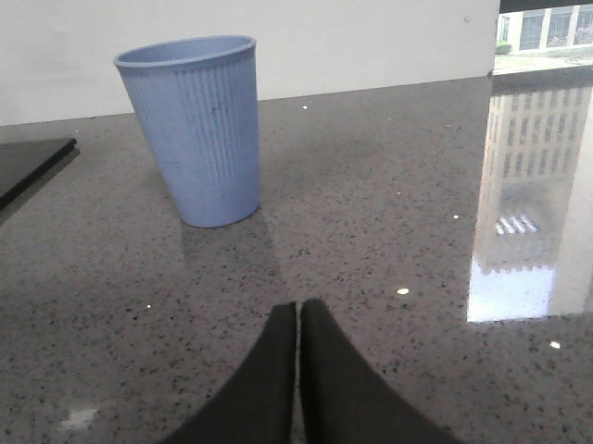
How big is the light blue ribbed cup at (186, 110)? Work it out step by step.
Real size ~ 12.1 cm
Endpoints: (184, 40), (190, 224)
Size in the image = sqrt((190 - 184)**2 + (224 - 40)**2) = 184 px
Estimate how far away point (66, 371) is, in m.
0.197
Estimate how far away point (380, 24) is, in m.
0.519
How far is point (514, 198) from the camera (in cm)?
29.1
